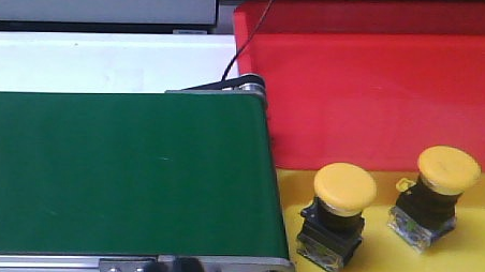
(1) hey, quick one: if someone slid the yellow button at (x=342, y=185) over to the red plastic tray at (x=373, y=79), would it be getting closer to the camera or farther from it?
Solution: Farther.
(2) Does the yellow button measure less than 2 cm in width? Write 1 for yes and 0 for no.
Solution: 0
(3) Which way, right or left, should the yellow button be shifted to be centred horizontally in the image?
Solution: Left.
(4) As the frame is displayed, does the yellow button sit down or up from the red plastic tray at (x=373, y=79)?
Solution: Down.
